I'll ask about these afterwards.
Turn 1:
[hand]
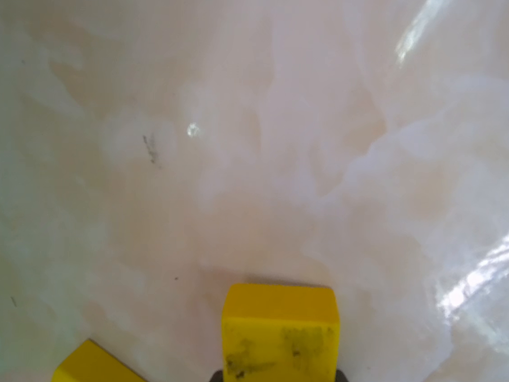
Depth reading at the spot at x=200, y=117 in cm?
8.6 centimetres.
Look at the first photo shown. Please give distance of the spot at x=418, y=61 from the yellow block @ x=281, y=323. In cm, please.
6.5 centimetres.
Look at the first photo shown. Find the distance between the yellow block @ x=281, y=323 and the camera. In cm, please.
7.4 centimetres.
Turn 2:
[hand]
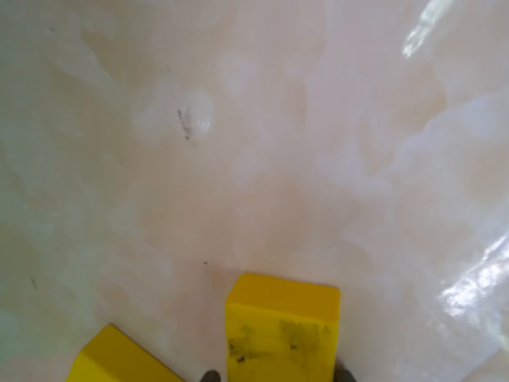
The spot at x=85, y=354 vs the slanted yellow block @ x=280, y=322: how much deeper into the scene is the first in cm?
3.2 centimetres.
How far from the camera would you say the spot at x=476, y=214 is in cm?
6.8 centimetres.
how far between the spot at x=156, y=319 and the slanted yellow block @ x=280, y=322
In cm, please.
6.1 centimetres.
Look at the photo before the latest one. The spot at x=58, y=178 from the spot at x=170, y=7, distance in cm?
6.5 centimetres.
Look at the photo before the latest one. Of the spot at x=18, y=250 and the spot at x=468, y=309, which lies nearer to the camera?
The spot at x=468, y=309.
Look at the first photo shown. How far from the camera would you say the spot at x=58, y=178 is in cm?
10.8 centimetres.
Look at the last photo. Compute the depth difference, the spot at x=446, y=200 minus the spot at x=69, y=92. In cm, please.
-2.8 centimetres.
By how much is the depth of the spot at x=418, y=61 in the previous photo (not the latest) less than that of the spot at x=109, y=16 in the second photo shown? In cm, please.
2.1 centimetres.
